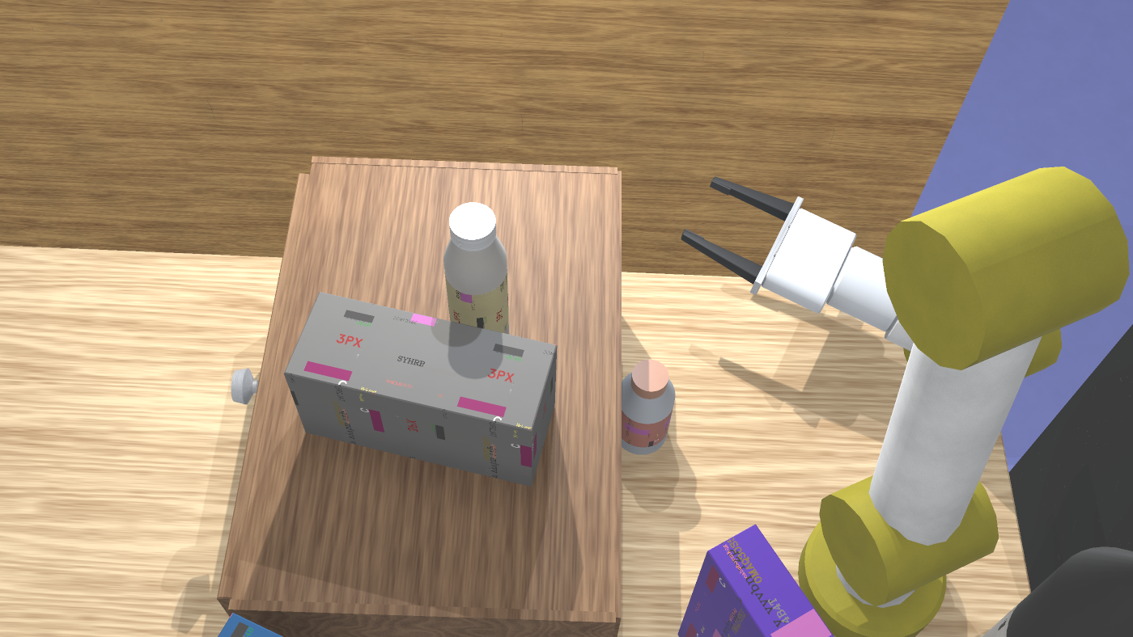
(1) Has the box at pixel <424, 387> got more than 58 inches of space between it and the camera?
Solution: no
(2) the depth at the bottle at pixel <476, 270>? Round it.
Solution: 30 inches
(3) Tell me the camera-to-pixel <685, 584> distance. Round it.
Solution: 37 inches
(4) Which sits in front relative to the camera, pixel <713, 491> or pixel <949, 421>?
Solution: pixel <949, 421>
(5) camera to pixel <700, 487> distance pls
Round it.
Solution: 39 inches
